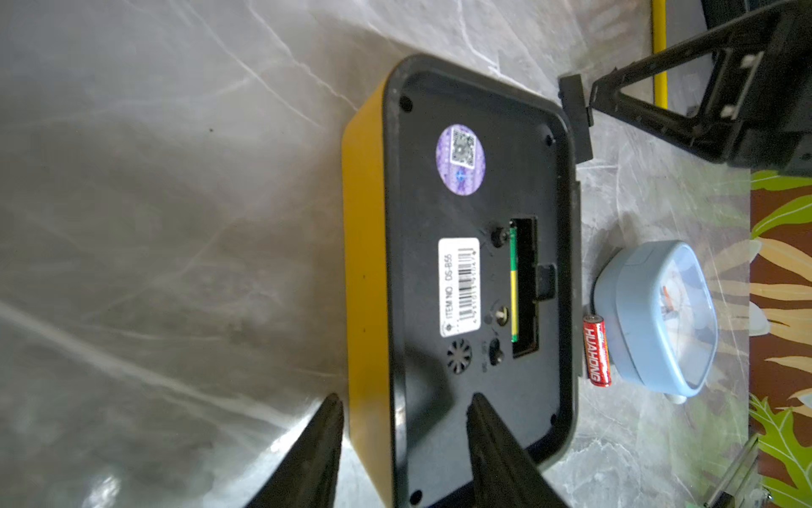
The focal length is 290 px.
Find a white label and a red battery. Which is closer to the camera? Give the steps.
White label: pixel (458, 251), depth ≈ 10.1 cm
Red battery: pixel (596, 348), depth ≈ 20.4 cm
Comparison: 10.1 < 20.4
Answer: white label
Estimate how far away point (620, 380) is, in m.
0.24
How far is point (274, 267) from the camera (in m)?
0.10
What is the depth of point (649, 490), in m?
0.28
